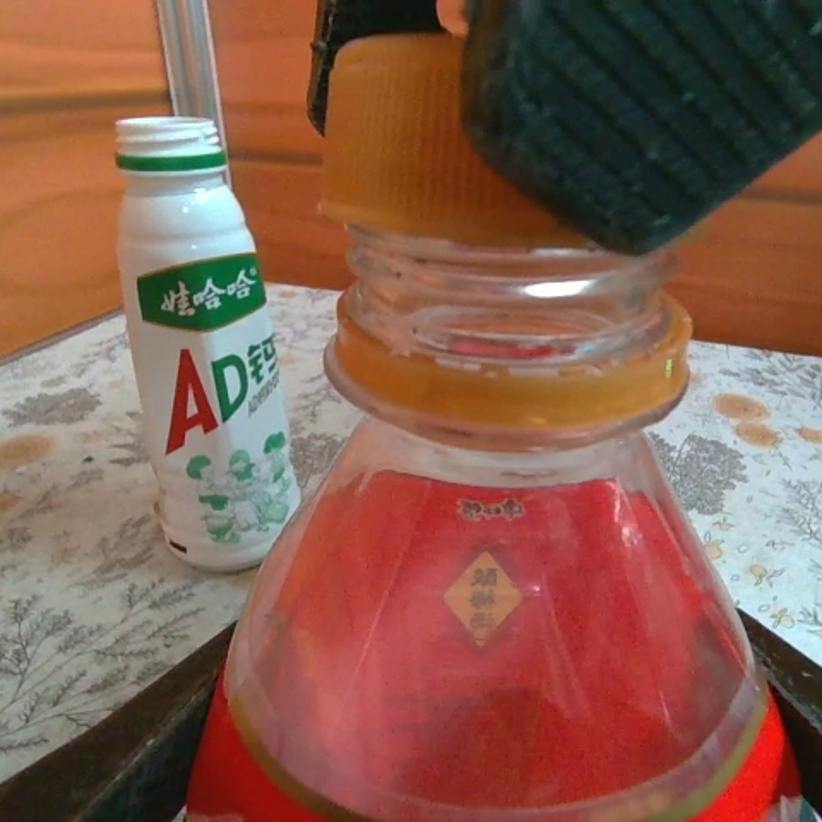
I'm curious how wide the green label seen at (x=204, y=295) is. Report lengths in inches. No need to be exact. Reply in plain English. The breadth of the green label seen at (x=204, y=295) is about 1 in.
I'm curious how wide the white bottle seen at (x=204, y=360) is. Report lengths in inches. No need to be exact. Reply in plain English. The breadth of the white bottle seen at (x=204, y=360) is about 2 in.
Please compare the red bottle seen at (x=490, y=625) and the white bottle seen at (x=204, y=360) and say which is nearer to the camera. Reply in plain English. When the red bottle seen at (x=490, y=625) and the white bottle seen at (x=204, y=360) are compared by distance to the camera, the closer is the red bottle.
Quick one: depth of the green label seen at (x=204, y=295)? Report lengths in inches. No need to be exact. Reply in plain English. The green label seen at (x=204, y=295) is at a depth of 10 in.
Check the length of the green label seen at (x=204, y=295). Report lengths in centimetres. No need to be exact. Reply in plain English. The object referred to as the green label seen at (x=204, y=295) is roughly 5 cm long.
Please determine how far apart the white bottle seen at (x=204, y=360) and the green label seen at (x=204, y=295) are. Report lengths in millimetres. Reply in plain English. The vector from the white bottle seen at (x=204, y=360) to the green label seen at (x=204, y=295) has a length of 27 mm.
